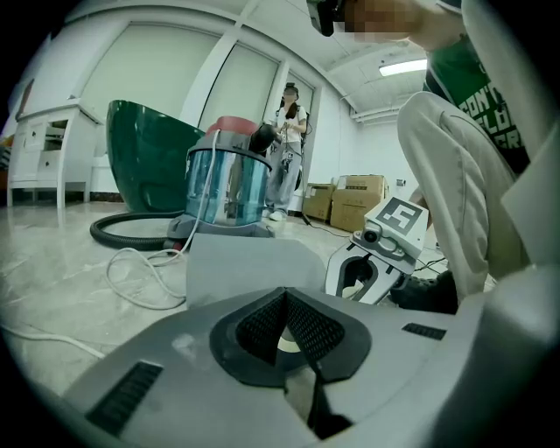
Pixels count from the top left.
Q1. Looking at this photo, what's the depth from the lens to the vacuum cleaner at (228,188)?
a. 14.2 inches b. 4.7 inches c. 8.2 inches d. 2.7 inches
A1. a

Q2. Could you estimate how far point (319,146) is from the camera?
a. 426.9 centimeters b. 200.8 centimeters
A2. b

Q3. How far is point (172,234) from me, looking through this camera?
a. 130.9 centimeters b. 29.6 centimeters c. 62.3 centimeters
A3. b

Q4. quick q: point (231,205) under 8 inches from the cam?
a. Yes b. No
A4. b

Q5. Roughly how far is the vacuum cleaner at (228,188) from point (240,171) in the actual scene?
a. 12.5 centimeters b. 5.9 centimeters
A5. b

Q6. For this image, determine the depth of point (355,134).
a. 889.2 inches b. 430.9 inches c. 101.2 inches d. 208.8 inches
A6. c

